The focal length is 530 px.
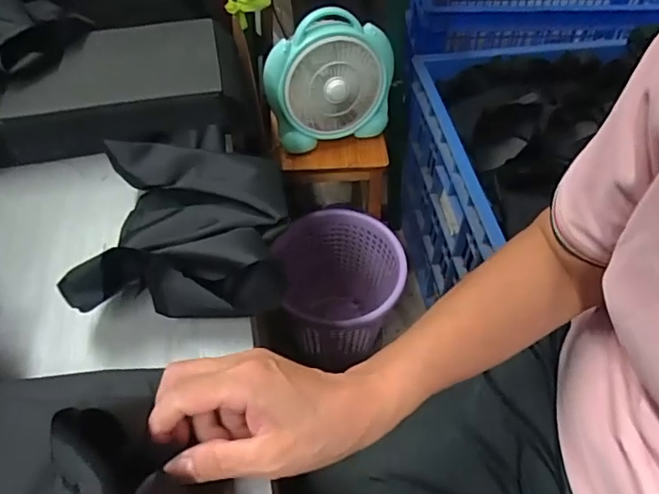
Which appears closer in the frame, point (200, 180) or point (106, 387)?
point (106, 387)

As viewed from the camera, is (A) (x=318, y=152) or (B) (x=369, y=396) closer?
(B) (x=369, y=396)

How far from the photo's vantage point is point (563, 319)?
16.19 inches

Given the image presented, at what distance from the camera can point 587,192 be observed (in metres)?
0.334

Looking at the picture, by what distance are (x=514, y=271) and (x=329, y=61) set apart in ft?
2.139

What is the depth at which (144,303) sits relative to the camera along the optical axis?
1.451 feet

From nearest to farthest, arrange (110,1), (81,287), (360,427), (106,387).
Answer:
(360,427) → (106,387) → (81,287) → (110,1)

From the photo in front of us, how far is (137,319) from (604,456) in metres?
0.366

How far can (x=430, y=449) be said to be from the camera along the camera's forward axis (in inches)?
17.96

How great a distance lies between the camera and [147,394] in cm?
34.4

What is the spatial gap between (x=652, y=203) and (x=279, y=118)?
756 mm

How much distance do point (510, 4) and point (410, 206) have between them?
2.929ft

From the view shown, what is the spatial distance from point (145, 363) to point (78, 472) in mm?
169

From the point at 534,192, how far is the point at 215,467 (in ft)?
2.399

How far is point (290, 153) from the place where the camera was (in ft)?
3.273

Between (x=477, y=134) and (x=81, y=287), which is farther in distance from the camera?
(x=477, y=134)

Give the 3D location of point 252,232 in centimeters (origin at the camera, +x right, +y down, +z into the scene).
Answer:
(-6.5, -1.3, 45.1)

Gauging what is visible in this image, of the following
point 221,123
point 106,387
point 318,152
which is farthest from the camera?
point 318,152

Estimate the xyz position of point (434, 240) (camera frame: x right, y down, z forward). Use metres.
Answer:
(0.229, -0.016, 1.172)

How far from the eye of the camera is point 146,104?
0.529 metres

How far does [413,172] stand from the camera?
4.159ft

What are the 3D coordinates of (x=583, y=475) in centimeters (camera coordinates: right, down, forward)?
(19.2, 17.2, 41.4)

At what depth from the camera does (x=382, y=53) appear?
0.918 metres
